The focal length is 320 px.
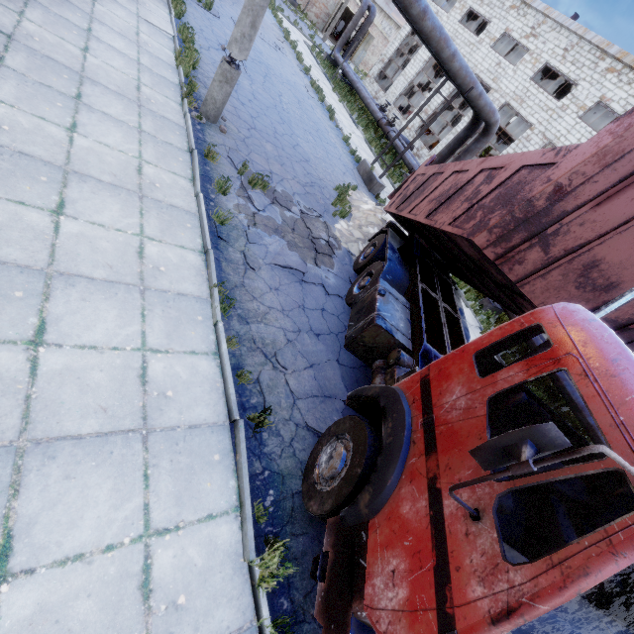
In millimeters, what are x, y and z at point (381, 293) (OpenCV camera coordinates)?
(1133, -406, 5535)

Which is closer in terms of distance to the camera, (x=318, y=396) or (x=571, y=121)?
(x=318, y=396)

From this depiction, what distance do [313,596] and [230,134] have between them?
1001cm

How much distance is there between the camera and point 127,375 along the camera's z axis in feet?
12.0

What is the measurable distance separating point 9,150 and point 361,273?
21.2 feet

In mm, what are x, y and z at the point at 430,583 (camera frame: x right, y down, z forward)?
(761, 1791, 2127)

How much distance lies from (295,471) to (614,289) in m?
4.95

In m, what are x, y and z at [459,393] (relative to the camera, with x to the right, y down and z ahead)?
(1.31, 0.71, 2.93)

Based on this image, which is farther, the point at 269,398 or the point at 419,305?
the point at 419,305

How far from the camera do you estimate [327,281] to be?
762 centimetres

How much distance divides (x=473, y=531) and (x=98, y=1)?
13.2 metres

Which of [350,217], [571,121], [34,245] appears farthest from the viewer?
[571,121]

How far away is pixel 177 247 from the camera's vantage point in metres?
5.27

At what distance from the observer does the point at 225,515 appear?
353 cm

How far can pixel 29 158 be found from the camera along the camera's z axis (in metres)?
4.43

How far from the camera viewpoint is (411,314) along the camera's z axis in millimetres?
6020

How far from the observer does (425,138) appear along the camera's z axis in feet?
95.1

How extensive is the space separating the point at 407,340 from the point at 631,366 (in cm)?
327

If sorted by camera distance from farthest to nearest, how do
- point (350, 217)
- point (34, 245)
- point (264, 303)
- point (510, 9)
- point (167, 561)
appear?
point (510, 9)
point (350, 217)
point (264, 303)
point (34, 245)
point (167, 561)

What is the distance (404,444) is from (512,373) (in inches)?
45.2

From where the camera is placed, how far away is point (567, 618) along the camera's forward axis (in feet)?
6.50

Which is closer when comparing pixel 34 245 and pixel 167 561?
pixel 167 561

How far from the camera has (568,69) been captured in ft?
59.4
